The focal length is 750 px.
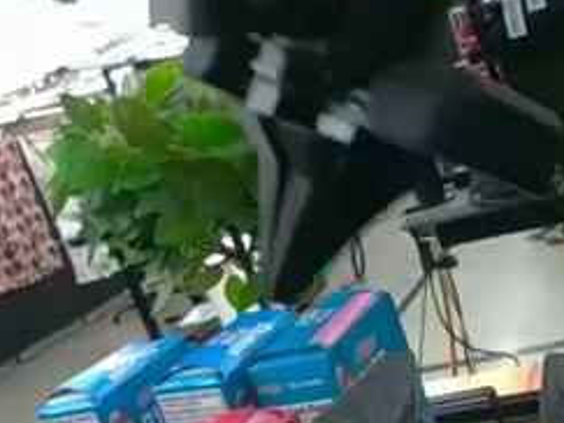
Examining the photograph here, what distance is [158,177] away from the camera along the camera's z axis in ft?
1.598

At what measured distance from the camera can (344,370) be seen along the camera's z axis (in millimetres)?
312

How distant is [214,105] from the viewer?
48.3cm

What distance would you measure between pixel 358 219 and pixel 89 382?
16.8 centimetres

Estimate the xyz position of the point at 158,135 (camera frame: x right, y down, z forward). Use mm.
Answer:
(-72, -45, 484)

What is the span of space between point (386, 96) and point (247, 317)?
181 millimetres

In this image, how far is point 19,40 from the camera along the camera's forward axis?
5172 millimetres

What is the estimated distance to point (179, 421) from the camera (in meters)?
0.340

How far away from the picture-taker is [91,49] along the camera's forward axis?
16.701 ft

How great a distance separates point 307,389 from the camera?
311 millimetres

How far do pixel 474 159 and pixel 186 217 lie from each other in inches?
11.55

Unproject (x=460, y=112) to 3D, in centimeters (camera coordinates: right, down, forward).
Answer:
(5.1, -2.8, 21.1)

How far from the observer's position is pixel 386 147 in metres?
0.277

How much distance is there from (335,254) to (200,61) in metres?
0.106

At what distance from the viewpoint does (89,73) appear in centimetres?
512.9

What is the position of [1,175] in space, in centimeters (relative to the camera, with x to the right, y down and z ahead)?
(-180.6, -22.5, 534.9)
